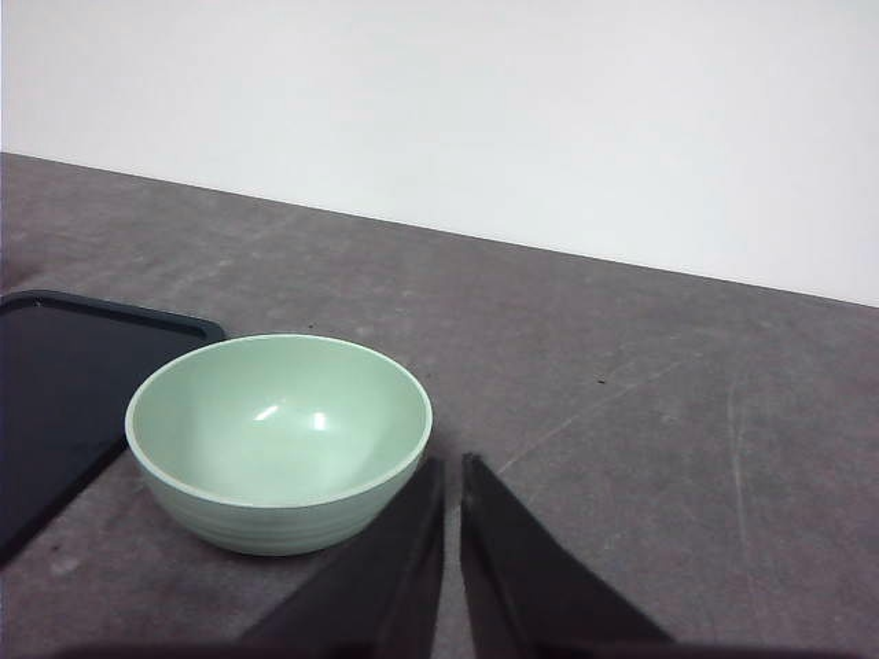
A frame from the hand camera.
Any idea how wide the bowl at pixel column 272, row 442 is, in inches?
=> The real width of the bowl at pixel column 272, row 442 is roughly 4.9 inches.
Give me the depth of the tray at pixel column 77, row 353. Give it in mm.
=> Along the camera's viewing axis, the tray at pixel column 77, row 353 is 398 millimetres out.
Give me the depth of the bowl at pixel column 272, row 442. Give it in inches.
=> From the lens, the bowl at pixel column 272, row 442 is about 13.6 inches away.
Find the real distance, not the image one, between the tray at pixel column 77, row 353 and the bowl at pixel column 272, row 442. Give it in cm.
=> The 3D distance between the tray at pixel column 77, row 353 and the bowl at pixel column 272, row 442 comes to 15.6 centimetres.
